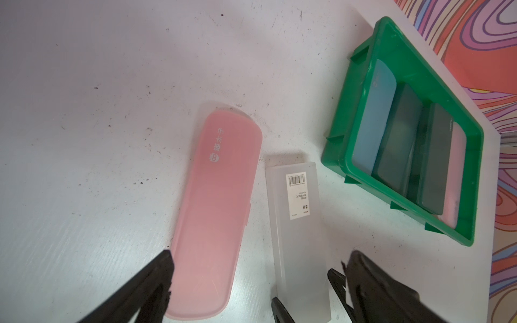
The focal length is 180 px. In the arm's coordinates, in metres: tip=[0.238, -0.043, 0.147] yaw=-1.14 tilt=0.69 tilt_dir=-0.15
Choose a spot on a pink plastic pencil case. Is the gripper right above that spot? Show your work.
Pink plastic pencil case: at (212, 220)
Going straight down, the gripper lands at: (216, 217)
Offset right in the picture ≈ -0.003 m
Offset up in the picture ≈ -0.003 m
Picture right, in the arm's axes = (cos(yaw), sin(yaw)) = (cos(-1.14), sin(-1.14)) = (0.418, -0.909)
Picture up, in the arm's axes = (-sin(yaw), cos(yaw)) = (0.909, 0.418)
Move = offset right × picture right + offset up × picture up = -0.003 × (0.418, -0.909) + (-0.003) × (0.909, 0.418) = (-0.004, 0.001) m
Target = tip + move = (0.238, -0.043) + (-0.004, 0.001) = (0.234, -0.042) m
Distance to move = √((-0.004)² + 0.001²) = 0.004 m
Lined up (within 0.02 m)? 0.004 < 0.02, so yes
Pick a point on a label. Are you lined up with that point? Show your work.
Label: at (297, 179)
Going straight down, the gripper lands at: (216, 217)
Offset right in the picture ≈ 0.118 m
Offset up in the picture ≈ 0.037 m
Picture right, in the arm's axes = (cos(yaw), sin(yaw)) = (cos(-1.14), sin(-1.14)) = (0.418, -0.909)
Picture up, in the arm's axes = (-sin(yaw), cos(yaw)) = (0.909, 0.418)
Move = offset right × picture right + offset up × picture up = 0.118 × (0.418, -0.909) + 0.037 × (0.909, 0.418) = (0.083, -0.092) m
Target = tip + move = (0.238, -0.043) + (0.083, -0.092) = (0.321, -0.135) m
Distance to move = √(0.083² + (-0.092)²) = 0.124 m
Lined up (within 0.02 m)? 0.124 ≥ 0.02, so no
